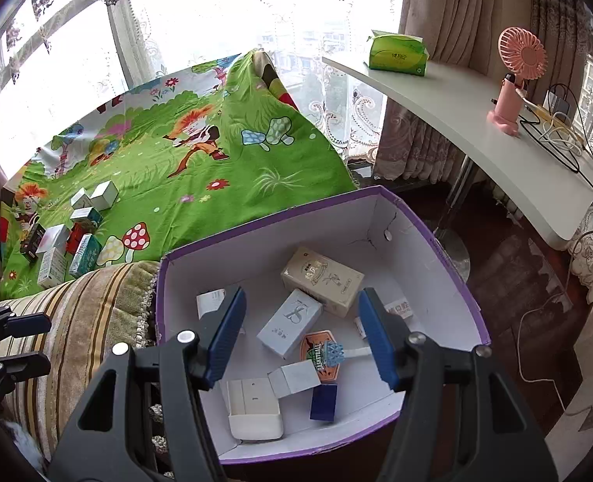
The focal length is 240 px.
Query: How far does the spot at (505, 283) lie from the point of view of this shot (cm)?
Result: about 84 centimeters
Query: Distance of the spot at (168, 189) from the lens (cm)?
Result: about 35 centimeters
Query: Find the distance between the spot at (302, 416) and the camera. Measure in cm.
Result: about 24 centimeters
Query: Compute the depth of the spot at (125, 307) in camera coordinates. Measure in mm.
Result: about 187 millimeters
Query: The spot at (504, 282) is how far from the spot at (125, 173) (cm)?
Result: about 151 centimeters
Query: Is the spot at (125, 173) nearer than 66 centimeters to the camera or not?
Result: yep
